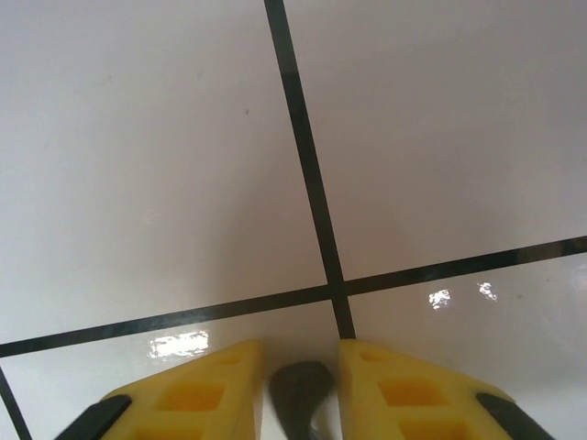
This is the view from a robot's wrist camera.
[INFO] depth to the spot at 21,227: 9.1 centimetres.
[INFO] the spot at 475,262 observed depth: 8.4 centimetres.
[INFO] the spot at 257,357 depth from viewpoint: 8.0 centimetres.
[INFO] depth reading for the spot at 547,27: 7.2 centimetres.
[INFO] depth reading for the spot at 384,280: 8.7 centimetres.
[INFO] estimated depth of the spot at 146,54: 7.9 centimetres.
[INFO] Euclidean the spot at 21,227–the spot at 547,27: 12.8 centimetres.
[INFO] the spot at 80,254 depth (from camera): 9.1 centimetres.
